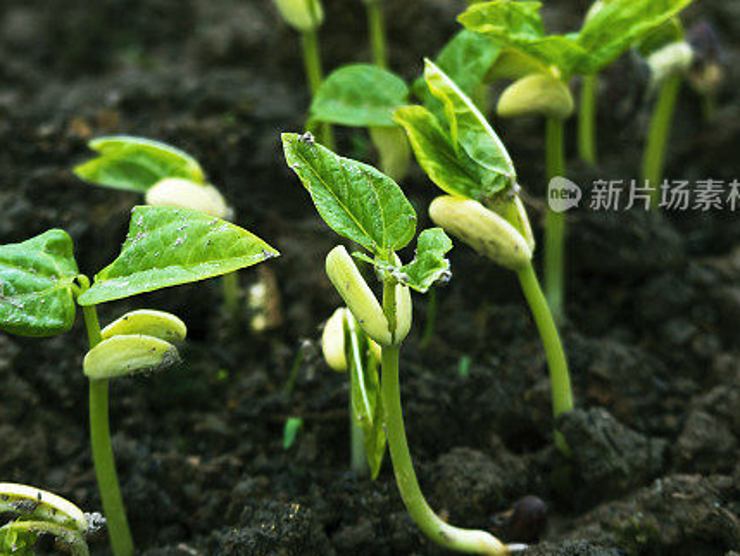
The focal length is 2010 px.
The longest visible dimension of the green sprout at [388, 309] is 99 mm.
